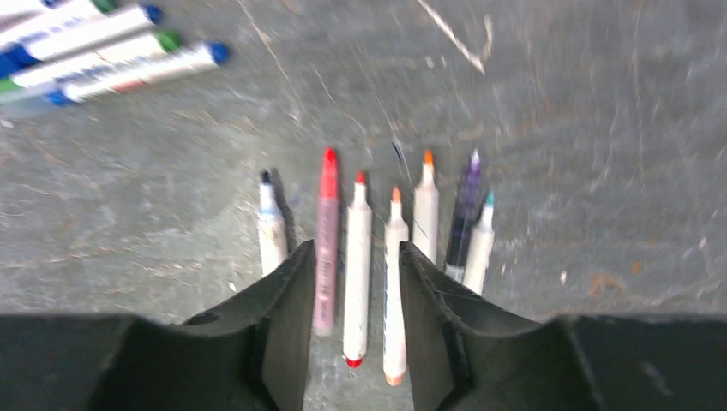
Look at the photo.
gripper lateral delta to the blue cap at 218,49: Left: 7cm
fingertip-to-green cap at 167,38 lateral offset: Left: 10cm
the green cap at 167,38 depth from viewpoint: 19cm
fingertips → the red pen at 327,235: 6cm
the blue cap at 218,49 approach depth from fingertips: 10cm
